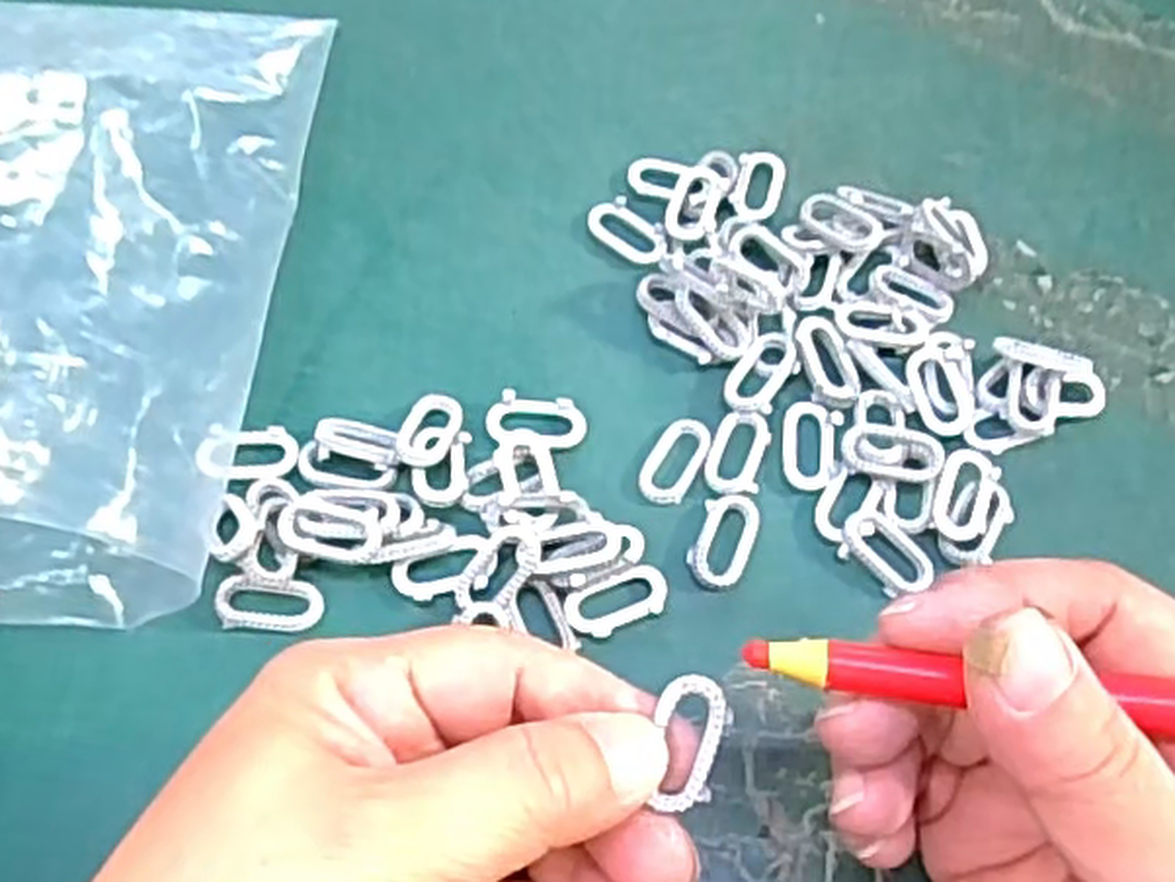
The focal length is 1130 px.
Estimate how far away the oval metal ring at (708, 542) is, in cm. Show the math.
Opposite edges: (740, 494), (706, 587)
True size ≈ 2.4 cm
Size in pixels = √((740 - 706)² + (587 - 494)²) = 99 px
Distance from the camera = focal length · true size / size in pixels = 1130 · 2.4 / 99 = 27.4 cm
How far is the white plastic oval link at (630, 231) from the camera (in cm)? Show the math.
Opposite edges: (589, 210), (663, 257)
True size ≈ 2.5 cm
Size in pixels = √((663 - 589)² + (257 - 210)²) = 88 px
Distance from the camera = focal length · true size / size in pixels = 1130 · 2.5 / 88 = 32.1 cm
